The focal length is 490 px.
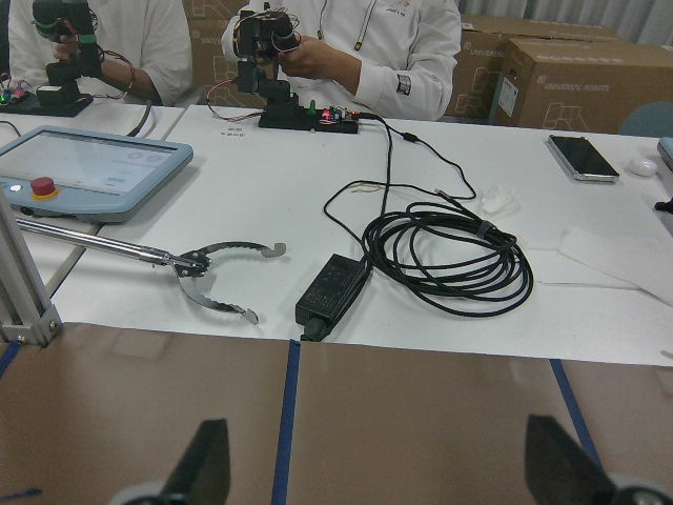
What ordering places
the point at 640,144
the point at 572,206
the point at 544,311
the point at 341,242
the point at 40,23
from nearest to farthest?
the point at 544,311 < the point at 341,242 < the point at 572,206 < the point at 40,23 < the point at 640,144

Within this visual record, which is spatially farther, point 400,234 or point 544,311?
point 400,234

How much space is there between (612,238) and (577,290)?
153 mm

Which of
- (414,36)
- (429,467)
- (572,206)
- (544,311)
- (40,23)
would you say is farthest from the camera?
(414,36)

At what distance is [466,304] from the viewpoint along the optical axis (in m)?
0.61

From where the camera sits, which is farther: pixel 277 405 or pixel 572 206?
pixel 572 206

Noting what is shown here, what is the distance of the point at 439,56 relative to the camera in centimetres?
117.9

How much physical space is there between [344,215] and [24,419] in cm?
48.4

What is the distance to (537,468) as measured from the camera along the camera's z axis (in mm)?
137

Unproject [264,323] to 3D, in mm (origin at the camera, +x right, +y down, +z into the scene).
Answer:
(-86, 82, 564)

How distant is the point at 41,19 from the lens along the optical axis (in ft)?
2.87

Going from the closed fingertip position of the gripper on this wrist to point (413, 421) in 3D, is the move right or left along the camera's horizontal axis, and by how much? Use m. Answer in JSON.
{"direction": "right", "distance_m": 0.048}

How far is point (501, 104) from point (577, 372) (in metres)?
2.42

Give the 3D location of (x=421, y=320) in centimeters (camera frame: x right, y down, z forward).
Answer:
(9.8, 8.1, 58.4)

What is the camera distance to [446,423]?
0.39 meters

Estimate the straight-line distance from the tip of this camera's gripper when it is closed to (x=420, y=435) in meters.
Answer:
0.24

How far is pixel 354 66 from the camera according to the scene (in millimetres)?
1108

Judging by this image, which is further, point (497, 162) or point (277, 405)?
point (497, 162)

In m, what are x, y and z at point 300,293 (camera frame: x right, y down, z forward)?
(-0.048, 0.050, 0.607)

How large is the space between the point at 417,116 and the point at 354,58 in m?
0.21

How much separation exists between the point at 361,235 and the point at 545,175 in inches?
15.36

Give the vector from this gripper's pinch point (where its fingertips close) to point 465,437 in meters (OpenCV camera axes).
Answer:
(0.087, 0.087, 0.222)

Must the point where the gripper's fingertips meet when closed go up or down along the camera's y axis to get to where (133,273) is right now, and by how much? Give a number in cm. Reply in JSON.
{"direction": "up", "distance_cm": 3.2}

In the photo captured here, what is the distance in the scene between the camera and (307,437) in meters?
0.38

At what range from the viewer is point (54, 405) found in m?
0.38

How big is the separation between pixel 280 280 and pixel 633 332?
17.11 inches

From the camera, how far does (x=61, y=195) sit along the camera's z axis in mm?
690
